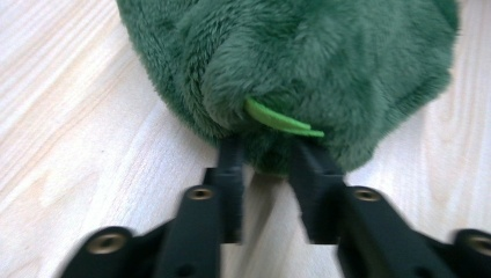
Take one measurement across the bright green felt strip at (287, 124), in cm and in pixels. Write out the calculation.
Actual span ≈ 2.5 cm
Edges: (244, 105), (312, 136)
Span in pixels = √((312 - 244)² + (136 - 105)²) = 75 px
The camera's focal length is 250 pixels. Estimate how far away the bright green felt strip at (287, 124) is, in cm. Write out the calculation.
Distance = focal length × actual span / span in pixels = 250 × 2.5 / 75 = 8.3 cm
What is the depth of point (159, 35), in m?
0.096
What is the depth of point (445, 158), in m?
0.141
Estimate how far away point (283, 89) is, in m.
0.078
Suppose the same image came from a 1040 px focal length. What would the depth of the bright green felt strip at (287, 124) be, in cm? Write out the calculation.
Distance = focal length × actual span / span in pixels = 1040 × 2.5 / 75 = 34.7 cm
